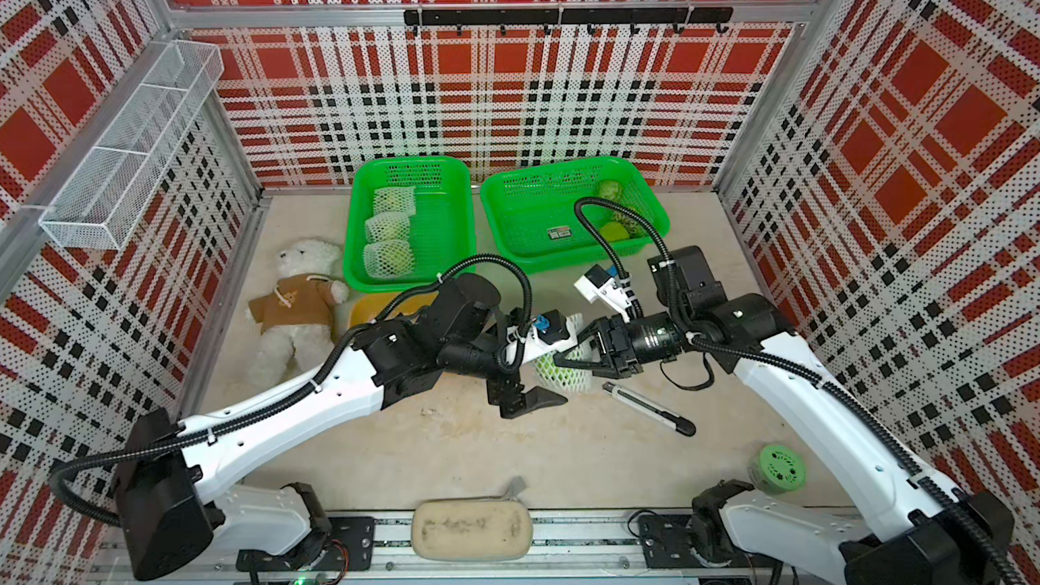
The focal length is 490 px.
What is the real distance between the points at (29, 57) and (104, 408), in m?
0.51
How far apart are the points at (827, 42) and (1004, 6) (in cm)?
31.1
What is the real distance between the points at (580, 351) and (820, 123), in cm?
70.2
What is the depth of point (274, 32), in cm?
95.4
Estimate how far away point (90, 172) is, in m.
0.68
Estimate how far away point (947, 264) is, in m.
0.69
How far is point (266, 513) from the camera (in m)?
0.56
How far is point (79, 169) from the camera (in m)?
0.67
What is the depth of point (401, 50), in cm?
99.1
